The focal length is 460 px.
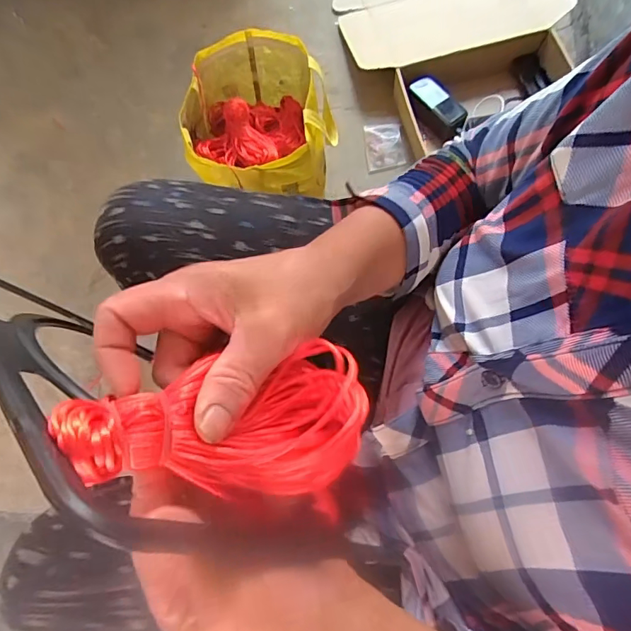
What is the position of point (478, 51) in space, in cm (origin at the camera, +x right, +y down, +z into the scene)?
(32.4, -52.4, 91.8)

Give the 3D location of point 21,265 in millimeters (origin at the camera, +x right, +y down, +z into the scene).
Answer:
(-546, -93, 858)

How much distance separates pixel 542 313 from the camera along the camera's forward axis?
10.57 inches

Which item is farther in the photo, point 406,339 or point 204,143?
point 204,143

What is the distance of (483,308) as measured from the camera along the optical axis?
1.012ft

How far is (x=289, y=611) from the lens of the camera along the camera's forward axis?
0.203 meters

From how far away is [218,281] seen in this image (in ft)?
0.753

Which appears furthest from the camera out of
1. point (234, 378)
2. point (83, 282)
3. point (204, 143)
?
point (83, 282)

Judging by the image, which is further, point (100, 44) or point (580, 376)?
point (100, 44)

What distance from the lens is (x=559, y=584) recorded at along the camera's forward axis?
246 mm

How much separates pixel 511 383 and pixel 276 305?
0.495 ft

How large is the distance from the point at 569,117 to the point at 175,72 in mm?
1027

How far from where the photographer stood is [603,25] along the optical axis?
0.864 m

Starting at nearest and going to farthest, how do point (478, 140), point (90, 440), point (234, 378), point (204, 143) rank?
point (90, 440) → point (234, 378) → point (478, 140) → point (204, 143)

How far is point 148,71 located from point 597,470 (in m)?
1.155

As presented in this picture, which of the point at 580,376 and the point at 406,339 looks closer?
the point at 580,376

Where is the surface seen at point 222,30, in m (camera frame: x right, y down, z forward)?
(-0.223, -0.682, 1.107)

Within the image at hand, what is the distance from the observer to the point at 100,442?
18.0 centimetres

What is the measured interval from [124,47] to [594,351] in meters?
1.137

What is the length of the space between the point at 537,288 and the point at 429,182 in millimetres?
123

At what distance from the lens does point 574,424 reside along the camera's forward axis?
9.46 inches

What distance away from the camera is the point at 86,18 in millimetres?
1017

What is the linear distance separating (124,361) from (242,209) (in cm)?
27.3
